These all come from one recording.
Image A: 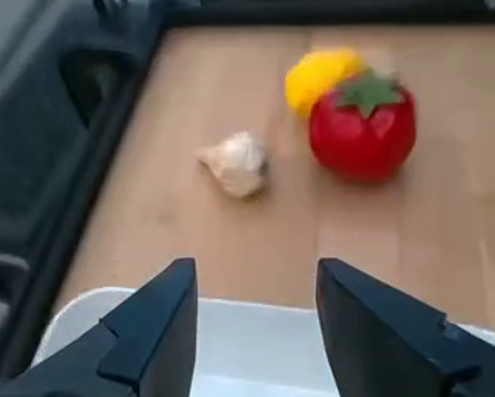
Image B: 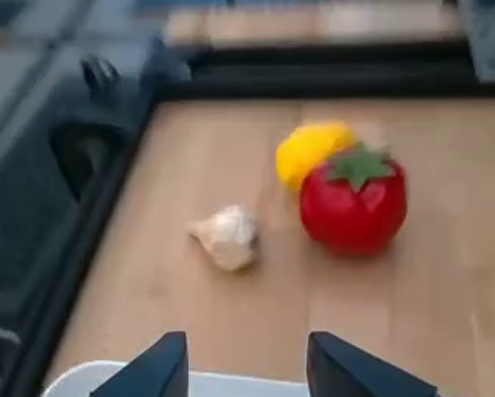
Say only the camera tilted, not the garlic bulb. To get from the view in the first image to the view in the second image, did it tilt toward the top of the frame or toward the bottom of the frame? Toward the top of the frame.
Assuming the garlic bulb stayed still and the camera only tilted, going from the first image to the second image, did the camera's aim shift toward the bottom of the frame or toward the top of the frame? Toward the top of the frame.
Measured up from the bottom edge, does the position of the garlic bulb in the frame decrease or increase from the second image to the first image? Increase.
